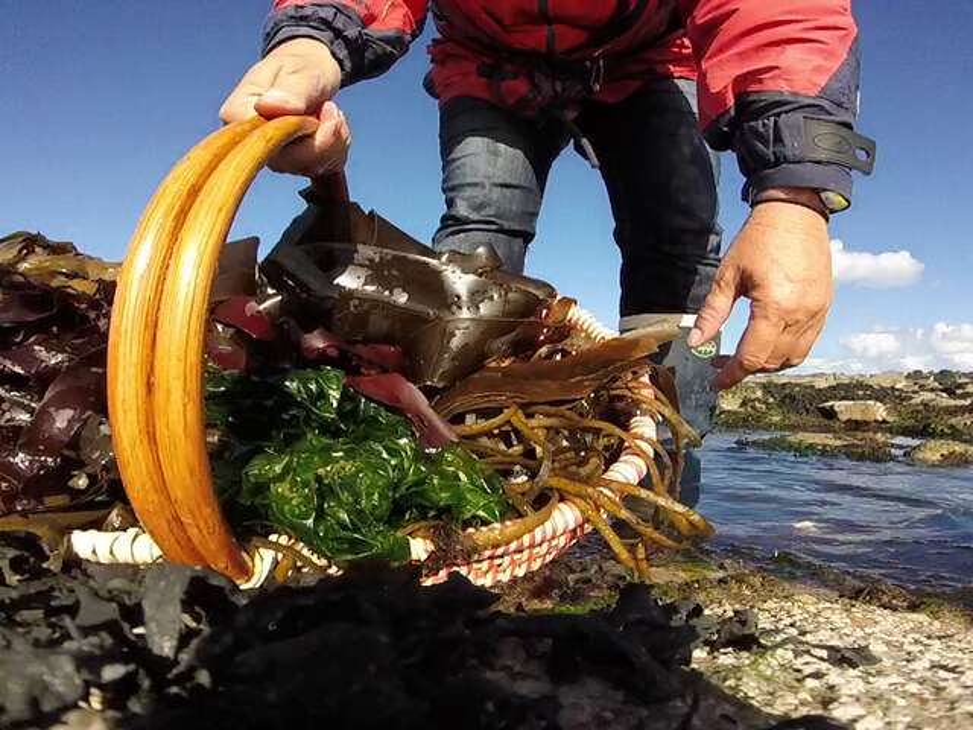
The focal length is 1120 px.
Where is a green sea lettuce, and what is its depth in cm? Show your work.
Position in the image: (338, 464)
Edges: (207, 412), (496, 519)
Size in pixels = √((496 - 207)² + (519 - 412)²) = 308 px
Real size ≈ 24.5 cm
Distance = focal length · real size / size in pixels = 1120 · 24.5 / 308 = 89.1 cm
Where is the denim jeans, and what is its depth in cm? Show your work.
Position in the image: (637, 198)
Edges: (455, 101), (713, 396)
Size in pixels = √((713 - 455)² + (396 - 101)²) = 392 px
Real size ≈ 50.7 cm
Distance = focal length · real size / size in pixels = 1120 · 50.7 / 392 = 144.9 cm
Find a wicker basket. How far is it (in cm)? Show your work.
Position in the image: (177, 377)
Edges: (126, 259), (478, 583)
Size in pixels = √((478 - 126)² + (583 - 259)²) = 478 px
Real size ≈ 31.5 cm
Distance = focal length · real size / size in pixels = 1120 · 31.5 / 478 = 73.8 cm
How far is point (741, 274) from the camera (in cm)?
93.8
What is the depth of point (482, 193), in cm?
143.7
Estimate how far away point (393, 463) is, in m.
0.89
